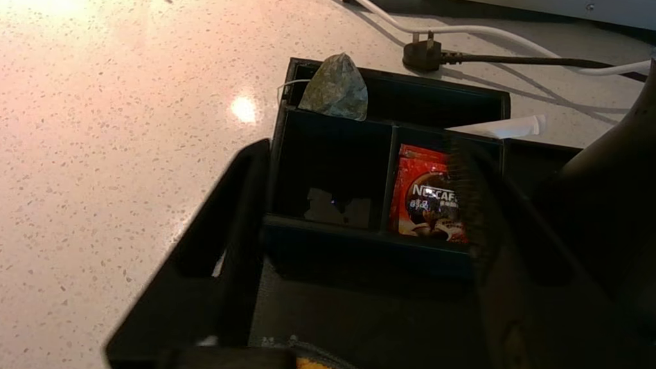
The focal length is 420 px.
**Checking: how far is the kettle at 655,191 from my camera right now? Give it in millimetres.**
215 mm.

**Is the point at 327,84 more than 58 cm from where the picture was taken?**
Nope.

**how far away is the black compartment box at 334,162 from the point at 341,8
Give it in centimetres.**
22.2 cm.

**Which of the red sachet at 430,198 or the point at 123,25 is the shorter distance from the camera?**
The red sachet at 430,198.

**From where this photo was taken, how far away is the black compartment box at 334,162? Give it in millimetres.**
331 mm.

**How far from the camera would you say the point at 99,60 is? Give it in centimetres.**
40.5 cm.

